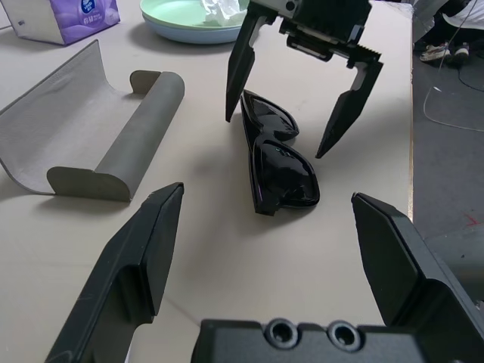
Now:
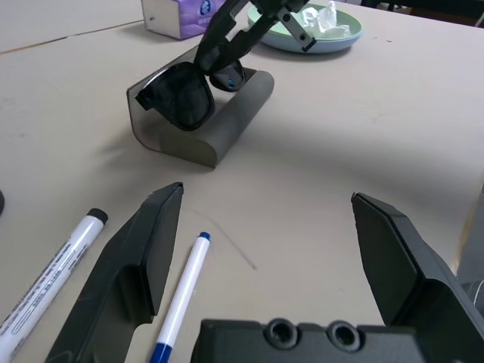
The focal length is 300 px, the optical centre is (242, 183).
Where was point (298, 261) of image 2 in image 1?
[248, 298]
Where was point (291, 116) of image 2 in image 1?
[209, 119]
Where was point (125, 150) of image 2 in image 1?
[6, 202]
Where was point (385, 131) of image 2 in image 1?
[310, 120]
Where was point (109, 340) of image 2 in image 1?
on the gripper
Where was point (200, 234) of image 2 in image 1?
hidden
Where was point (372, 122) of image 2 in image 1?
[296, 111]
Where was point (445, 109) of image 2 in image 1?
hidden
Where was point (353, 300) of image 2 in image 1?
hidden
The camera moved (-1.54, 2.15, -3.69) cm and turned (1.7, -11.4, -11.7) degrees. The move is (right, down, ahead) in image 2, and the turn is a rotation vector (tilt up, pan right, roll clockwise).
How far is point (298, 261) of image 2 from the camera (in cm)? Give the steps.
Same point in image 1: (248, 298)
Lens distortion: small
Corrected for the turn = (248, 298) rotated by (-1.7, 11.4, 11.7) degrees = (283, 315)
Shift in y = 315 - 261 = 54 px
Pixels from centre = 315 - 183 = 132 px
Depth = (focal length × move down - pixels from centre × move ahead) / shift = (300 × 2.15 - 132 × (-3.69)) / 54 = (645 - (-487.08)) / 54 = 1132.08 / 54 = 21.0 cm
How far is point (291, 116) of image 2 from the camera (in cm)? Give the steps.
Same point in image 1: (209, 119)
Lens distortion: small
Corrected for the turn = (209, 119) rotated by (-1.7, 11.4, 11.7) degrees = (281, 129)
Shift in y = 129 - 116 = 13 px
Pixels from centre = 129 - 183 = -54 px
Depth = (focal length × move down - pixels from centre × move ahead) / shift = (300 × 2.15 - (-54) × (-3.69)) / 13 = (645 - 199.26) / 13 = 445.74 / 13 = 34.3 cm
